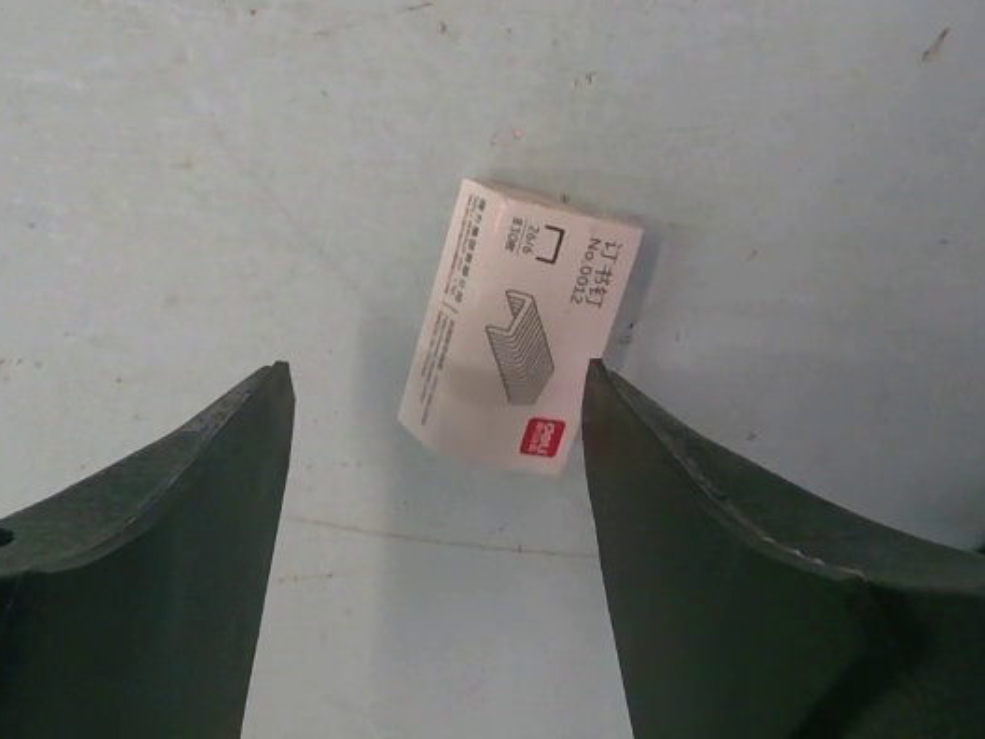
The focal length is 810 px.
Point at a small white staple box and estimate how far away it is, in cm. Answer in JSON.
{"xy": [538, 258], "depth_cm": 15.1}
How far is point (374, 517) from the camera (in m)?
0.19
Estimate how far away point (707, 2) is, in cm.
15.7
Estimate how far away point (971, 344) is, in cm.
17.4
